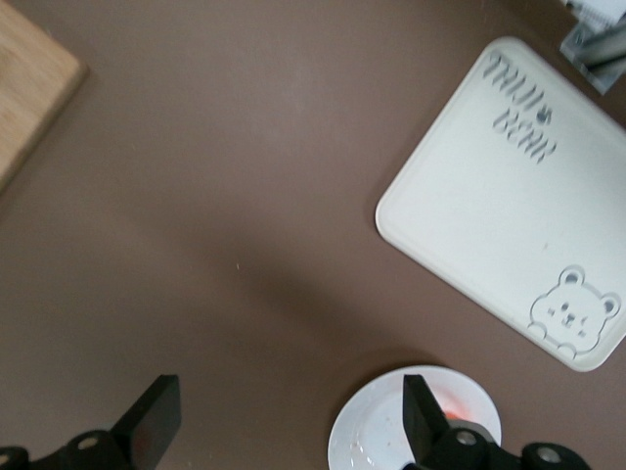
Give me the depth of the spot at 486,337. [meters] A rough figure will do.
0.50
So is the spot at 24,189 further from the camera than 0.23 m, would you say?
Yes.
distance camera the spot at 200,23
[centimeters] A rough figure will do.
40
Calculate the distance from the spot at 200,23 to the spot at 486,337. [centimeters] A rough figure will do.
51
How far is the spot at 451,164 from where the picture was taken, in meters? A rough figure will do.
0.45
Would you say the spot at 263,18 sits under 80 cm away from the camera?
Yes.
